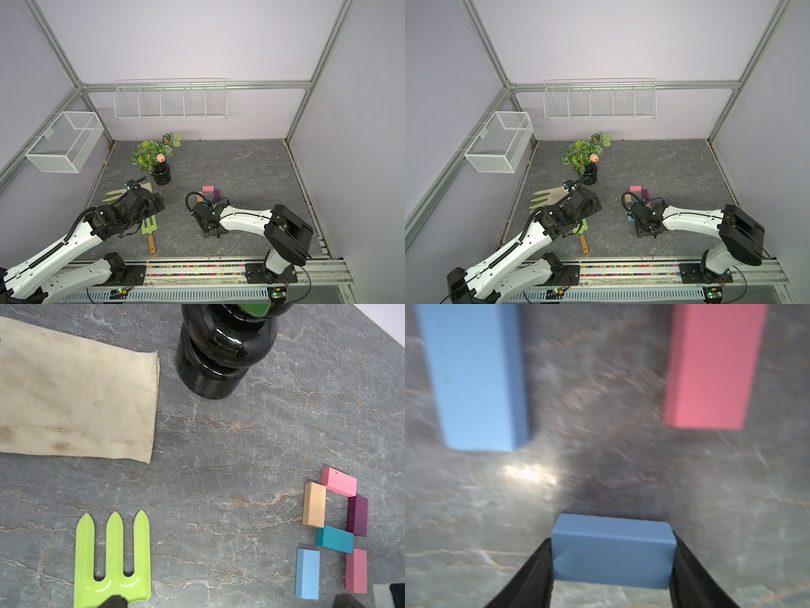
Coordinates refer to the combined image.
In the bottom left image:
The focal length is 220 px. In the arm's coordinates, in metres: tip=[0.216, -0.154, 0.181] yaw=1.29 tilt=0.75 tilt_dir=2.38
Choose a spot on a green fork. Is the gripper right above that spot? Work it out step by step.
Green fork: pixel (112, 564)
Spot straight below the gripper: (166, 556)
Gap right in the image ≈ -0.054 m
Gap up in the image ≈ -0.003 m
Image right, in the arm's axes = (cos(yaw), sin(yaw)) = (cos(1.29), sin(1.29)) = (0.277, 0.961)
Image up, in the arm's axes = (-sin(yaw), cos(yaw)) = (-0.961, 0.277)
Move = gap right × image right + gap up × image up = -0.054 × (0.277, 0.961) + (-0.003) × (-0.961, 0.277) = (-0.012, -0.053) m
Target = tip + move = (0.216, -0.154) + (-0.012, -0.053) = (0.204, -0.207) m
Distance to move = √((-0.012)² + (-0.053)²) = 0.054 m
Lined up (within 0.02 m)? 0.054 ≥ 0.02, so no
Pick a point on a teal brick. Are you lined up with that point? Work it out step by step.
Teal brick: pixel (335, 539)
Spot straight below the gripper: (166, 556)
Gap right in the image ≈ 0.243 m
Gap up in the image ≈ 0.013 m
Image right, in the arm's axes = (cos(yaw), sin(yaw)) = (cos(1.29), sin(1.29)) = (0.277, 0.961)
Image up, in the arm's axes = (-sin(yaw), cos(yaw)) = (-0.961, 0.277)
Move = gap right × image right + gap up × image up = 0.243 × (0.277, 0.961) + 0.013 × (-0.961, 0.277) = (0.055, 0.237) m
Target = tip + move = (0.216, -0.154) + (0.055, 0.237) = (0.271, 0.083) m
Distance to move = √(0.055² + 0.237²) = 0.243 m
Lined up (within 0.02 m)? 0.243 ≥ 0.02, so no
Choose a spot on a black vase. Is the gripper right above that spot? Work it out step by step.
Black vase: pixel (220, 346)
Spot straight below the gripper: (166, 556)
Gap right in the image ≈ 0.030 m
Gap up in the image ≈ 0.194 m
Image right, in the arm's axes = (cos(yaw), sin(yaw)) = (cos(1.29), sin(1.29)) = (0.277, 0.961)
Image up, in the arm's axes = (-sin(yaw), cos(yaw)) = (-0.961, 0.277)
Move = gap right × image right + gap up × image up = 0.030 × (0.277, 0.961) + 0.194 × (-0.961, 0.277) = (-0.178, 0.083) m
Target = tip + move = (0.216, -0.154) + (-0.178, 0.083) = (0.038, -0.071) m
Distance to move = √((-0.178)² + 0.083²) = 0.196 m
Lined up (within 0.02 m)? 0.196 ≥ 0.02, so no
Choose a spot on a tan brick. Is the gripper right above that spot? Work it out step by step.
Tan brick: pixel (313, 503)
Spot straight below the gripper: (166, 556)
Gap right in the image ≈ 0.206 m
Gap up in the image ≈ 0.062 m
Image right, in the arm's axes = (cos(yaw), sin(yaw)) = (cos(1.29), sin(1.29)) = (0.277, 0.961)
Image up, in the arm's axes = (-sin(yaw), cos(yaw)) = (-0.961, 0.277)
Move = gap right × image right + gap up × image up = 0.206 × (0.277, 0.961) + 0.062 × (-0.961, 0.277) = (-0.003, 0.215) m
Target = tip + move = (0.216, -0.154) + (-0.003, 0.215) = (0.213, 0.061) m
Distance to move = √((-0.003)² + 0.215²) = 0.215 m
Lined up (within 0.02 m)? 0.215 ≥ 0.02, so no
